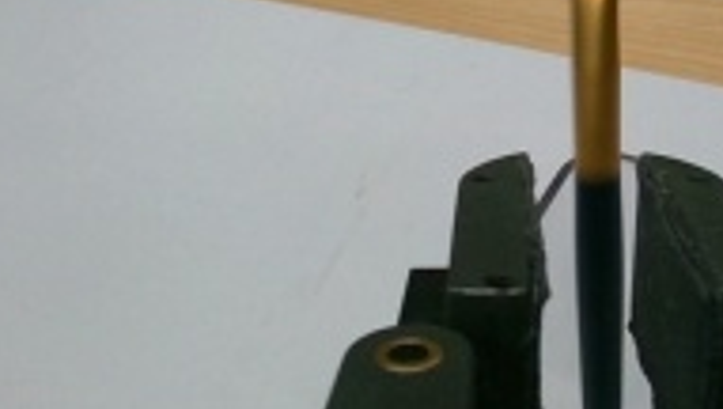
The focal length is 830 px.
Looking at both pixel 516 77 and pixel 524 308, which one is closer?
pixel 524 308

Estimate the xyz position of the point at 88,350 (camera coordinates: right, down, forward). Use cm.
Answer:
(-8.2, 4.5, 27.5)

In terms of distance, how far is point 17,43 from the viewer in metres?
0.433

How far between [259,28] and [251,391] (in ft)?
0.653

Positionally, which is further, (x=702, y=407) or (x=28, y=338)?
(x=28, y=338)

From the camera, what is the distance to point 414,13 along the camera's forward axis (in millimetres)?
406

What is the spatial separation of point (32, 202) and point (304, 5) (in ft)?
0.559

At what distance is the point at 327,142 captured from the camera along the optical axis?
320 millimetres

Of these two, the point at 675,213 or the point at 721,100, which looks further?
the point at 721,100

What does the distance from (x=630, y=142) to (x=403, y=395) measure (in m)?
0.235

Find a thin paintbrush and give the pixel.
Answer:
[592, 289]

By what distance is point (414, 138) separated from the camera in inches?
12.19

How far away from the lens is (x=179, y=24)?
0.410m

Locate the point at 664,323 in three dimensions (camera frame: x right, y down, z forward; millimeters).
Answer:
(33, 13, 87)

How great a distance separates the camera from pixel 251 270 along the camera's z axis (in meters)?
0.282

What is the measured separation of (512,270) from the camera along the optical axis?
0.079 metres

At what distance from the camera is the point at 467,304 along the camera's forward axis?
0.077 metres

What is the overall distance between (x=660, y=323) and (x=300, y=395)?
16.5 centimetres
